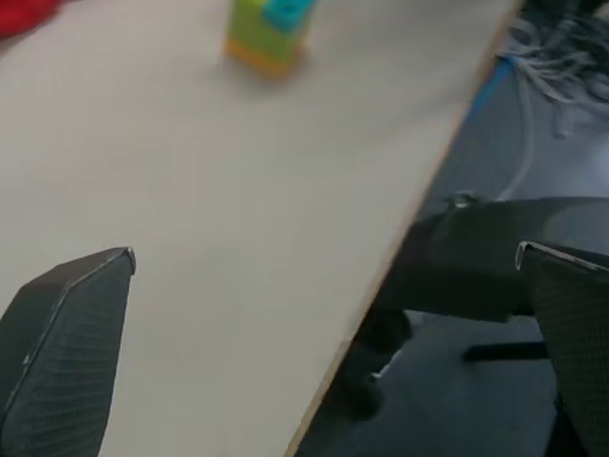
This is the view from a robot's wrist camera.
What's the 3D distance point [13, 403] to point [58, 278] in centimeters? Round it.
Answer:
2 cm
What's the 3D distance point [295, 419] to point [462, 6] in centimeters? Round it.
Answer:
25 cm
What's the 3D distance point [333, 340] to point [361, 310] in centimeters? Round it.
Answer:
2 cm
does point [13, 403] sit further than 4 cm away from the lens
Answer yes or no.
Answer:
yes
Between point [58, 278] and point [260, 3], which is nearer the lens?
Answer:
point [58, 278]
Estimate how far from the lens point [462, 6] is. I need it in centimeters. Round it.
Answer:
32 cm
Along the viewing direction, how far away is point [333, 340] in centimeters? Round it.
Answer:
22 cm
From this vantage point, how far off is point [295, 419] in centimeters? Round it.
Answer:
20 cm
